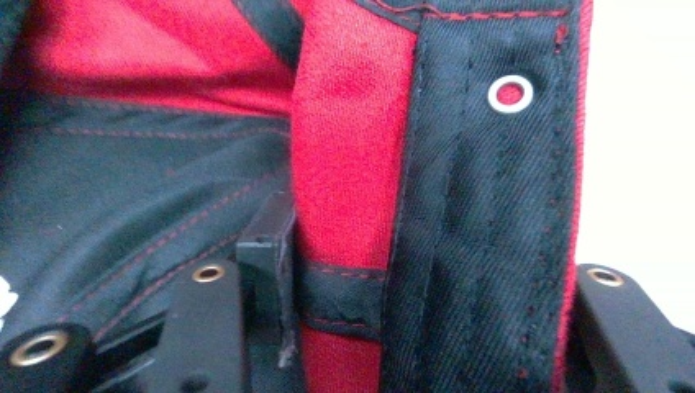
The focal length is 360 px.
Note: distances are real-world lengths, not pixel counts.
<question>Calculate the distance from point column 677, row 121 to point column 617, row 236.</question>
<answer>approximately 84 millimeters</answer>
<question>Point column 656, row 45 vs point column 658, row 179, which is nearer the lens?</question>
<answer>point column 658, row 179</answer>
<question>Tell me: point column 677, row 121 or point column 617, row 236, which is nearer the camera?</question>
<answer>point column 617, row 236</answer>
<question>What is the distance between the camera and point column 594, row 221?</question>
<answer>approximately 143 millimeters</answer>
